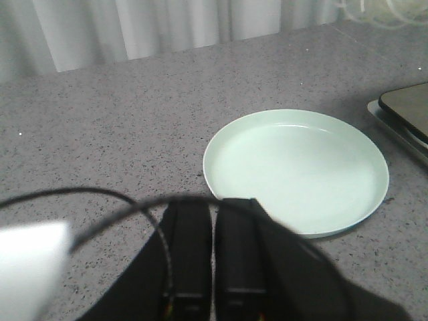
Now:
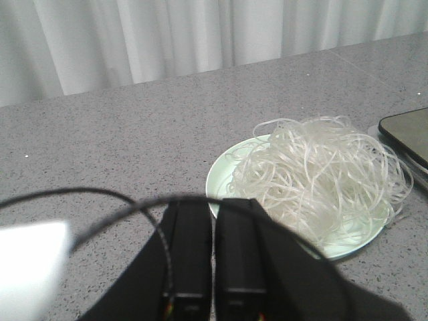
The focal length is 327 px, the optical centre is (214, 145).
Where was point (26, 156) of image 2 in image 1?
[19, 133]
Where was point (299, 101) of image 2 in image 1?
[298, 77]
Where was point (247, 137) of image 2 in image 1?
[245, 113]
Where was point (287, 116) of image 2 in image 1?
[285, 92]
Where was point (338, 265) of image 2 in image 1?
[336, 240]
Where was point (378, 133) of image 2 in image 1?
[378, 108]
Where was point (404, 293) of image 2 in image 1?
[401, 266]
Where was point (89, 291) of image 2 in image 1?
[87, 267]
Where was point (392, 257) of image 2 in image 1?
[390, 232]
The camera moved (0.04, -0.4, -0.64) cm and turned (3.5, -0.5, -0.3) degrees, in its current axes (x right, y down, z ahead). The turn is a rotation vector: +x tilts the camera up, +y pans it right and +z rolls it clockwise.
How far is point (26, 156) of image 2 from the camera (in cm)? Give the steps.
In image 1: (19, 133)
Lens distortion: small
Without the rotation = (19, 133) rotated by (-3.5, 0.5, 0.3) degrees = (23, 152)
Disparity in y = 152 - 156 = -4 px, too small to triangulate
Estimated depth: about 45.3 cm
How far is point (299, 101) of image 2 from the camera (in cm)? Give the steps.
In image 1: (298, 77)
Lens distortion: small
Without the rotation = (298, 77) rotated by (-3.5, 0.5, 0.3) degrees = (300, 98)
Disparity in y = 98 - 101 = -3 px, too small to triangulate
Estimated depth: about 52.3 cm
